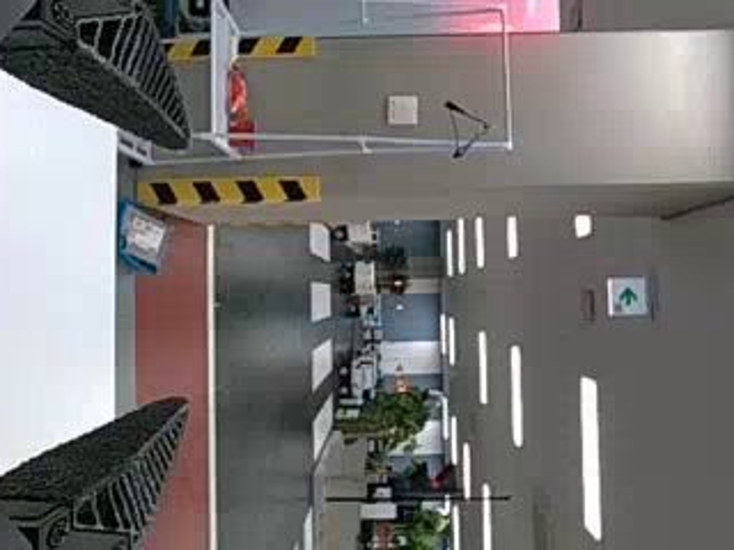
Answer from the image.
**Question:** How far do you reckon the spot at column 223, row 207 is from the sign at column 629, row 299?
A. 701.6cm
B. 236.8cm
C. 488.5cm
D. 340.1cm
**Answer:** B.

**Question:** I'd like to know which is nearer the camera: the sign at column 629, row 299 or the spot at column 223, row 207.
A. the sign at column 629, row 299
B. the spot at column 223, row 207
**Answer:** B.

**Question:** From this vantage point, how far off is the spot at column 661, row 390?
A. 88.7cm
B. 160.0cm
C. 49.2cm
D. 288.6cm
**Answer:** D.

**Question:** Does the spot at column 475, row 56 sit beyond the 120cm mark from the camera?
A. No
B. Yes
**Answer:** B.

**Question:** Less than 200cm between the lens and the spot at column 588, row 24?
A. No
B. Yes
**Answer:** A.

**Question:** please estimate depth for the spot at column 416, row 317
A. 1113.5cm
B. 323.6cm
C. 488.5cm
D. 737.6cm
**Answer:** A.

